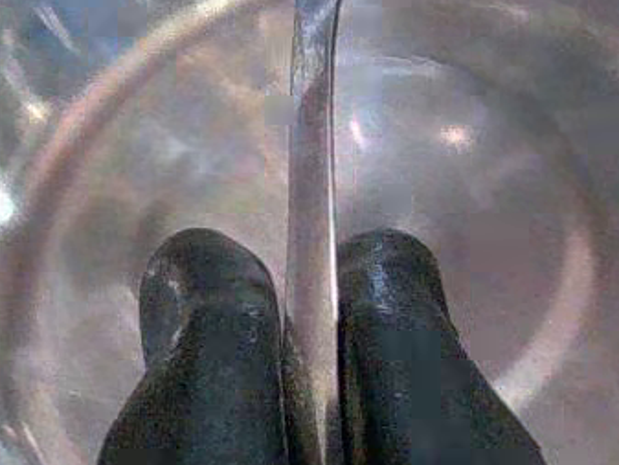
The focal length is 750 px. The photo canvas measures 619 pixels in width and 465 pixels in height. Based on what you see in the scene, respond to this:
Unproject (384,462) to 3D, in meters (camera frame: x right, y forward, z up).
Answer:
(0.006, 0.062, -0.019)

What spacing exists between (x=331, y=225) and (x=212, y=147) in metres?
0.079

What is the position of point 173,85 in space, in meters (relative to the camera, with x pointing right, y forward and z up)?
(-0.031, 0.168, 0.034)

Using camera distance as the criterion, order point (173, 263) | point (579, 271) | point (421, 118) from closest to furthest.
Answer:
point (173, 263), point (579, 271), point (421, 118)

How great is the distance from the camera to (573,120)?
146mm

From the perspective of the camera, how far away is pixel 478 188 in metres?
0.145

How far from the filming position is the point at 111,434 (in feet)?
0.213

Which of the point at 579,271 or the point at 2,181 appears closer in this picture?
the point at 579,271

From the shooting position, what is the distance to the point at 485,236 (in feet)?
0.459

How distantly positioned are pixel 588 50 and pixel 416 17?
3.6 cm

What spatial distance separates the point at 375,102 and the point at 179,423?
0.108 meters

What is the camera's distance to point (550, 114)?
148 mm

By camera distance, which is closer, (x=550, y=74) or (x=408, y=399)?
(x=408, y=399)

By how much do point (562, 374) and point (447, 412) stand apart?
0.069 metres

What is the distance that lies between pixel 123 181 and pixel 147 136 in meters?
0.012

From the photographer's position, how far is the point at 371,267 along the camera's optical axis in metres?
0.085

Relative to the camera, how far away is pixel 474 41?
160mm

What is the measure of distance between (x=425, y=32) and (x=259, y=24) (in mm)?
37

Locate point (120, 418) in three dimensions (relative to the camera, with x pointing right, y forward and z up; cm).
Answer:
(-1.7, 6.6, -1.7)

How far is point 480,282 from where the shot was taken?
0.445ft

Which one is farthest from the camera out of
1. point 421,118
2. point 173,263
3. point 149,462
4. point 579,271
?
point 421,118

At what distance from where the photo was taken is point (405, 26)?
0.164 m

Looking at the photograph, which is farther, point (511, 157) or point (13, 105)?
point (13, 105)
